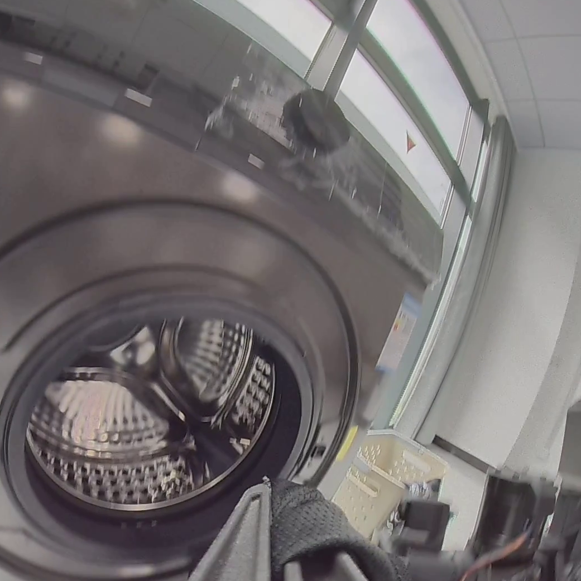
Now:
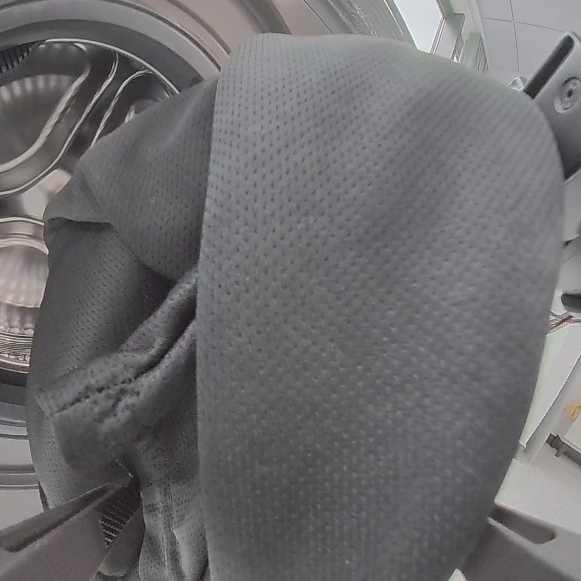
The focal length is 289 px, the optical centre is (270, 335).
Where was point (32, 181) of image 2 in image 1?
[117, 340]
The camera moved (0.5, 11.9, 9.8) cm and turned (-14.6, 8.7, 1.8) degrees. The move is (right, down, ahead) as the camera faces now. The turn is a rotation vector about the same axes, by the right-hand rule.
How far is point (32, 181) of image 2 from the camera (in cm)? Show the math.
Match in image 1: (117, 340)
Lens distortion: too large to triangulate
Depth by eye ≈ 29.5 cm
